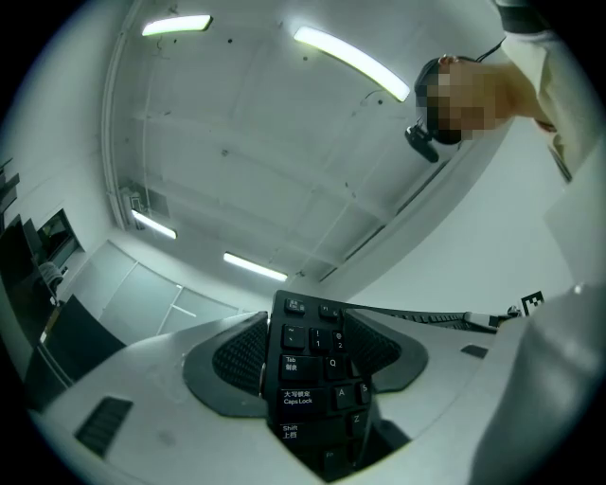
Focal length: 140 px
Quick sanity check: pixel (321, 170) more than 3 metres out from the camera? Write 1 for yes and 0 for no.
0
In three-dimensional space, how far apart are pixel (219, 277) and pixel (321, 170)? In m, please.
Looks like 2.84 metres.
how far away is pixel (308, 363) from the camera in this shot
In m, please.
Roughly 0.07 metres.
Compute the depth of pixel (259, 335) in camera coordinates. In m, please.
0.08 metres from the camera.
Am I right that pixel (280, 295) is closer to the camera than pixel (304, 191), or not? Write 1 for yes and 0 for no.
1
